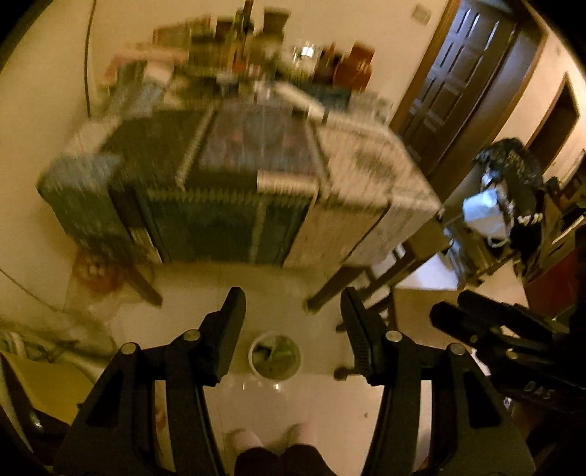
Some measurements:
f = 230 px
Tell me how far into the scene the point at 388,221 sits, measured from the camera.
Answer: 36.5 cm
Tell me how far into the scene the point at 292,401 sits, measured from the camera.
Answer: 67.6 cm
Tell me how far into the scene the point at 152,262 sits, measured from the camera.
Answer: 36.9 cm
Tell me how far into the scene the point at 140,307 sits, measured from the camera.
Answer: 70.0 cm
Tell me how far into the scene the point at 393,283 sits, measured from the camera.
Answer: 103.3 cm
Tell me how far into the scene the point at 231,49 sits, measured from the camera.
Answer: 43.7 cm
Say the depth of the point at 421,121.
Answer: 145.5 cm
In three-dimensional space, how far apart are the point at 421,121 and the point at 152,262?
Answer: 196.9 cm
